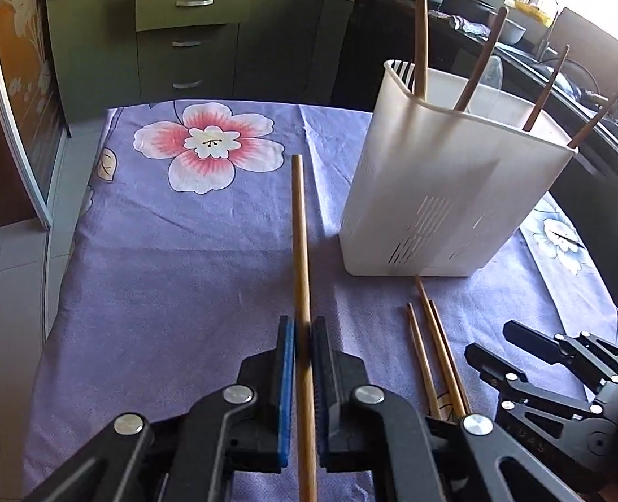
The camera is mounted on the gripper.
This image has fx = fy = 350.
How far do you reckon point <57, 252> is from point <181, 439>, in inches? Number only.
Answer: 49.7
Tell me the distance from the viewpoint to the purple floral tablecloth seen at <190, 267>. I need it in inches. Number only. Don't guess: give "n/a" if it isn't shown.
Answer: 10.0
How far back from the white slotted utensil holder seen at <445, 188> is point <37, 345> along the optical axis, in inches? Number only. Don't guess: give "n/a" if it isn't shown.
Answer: 22.9
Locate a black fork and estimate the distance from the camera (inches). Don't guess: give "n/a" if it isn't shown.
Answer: n/a
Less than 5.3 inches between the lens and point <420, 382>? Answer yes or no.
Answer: No.
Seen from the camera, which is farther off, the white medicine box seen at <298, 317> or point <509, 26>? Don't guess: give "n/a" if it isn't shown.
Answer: n/a
